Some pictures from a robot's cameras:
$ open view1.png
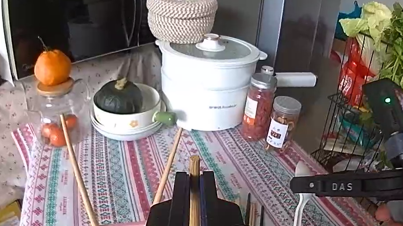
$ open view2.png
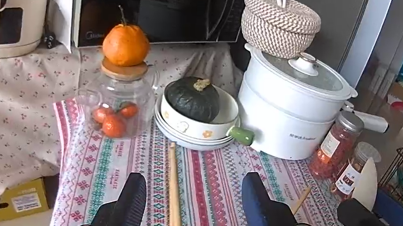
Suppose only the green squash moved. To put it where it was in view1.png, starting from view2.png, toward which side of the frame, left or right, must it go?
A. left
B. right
A
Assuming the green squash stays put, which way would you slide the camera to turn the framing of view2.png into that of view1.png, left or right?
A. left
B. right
B
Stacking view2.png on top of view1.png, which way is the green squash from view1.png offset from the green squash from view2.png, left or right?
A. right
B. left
B
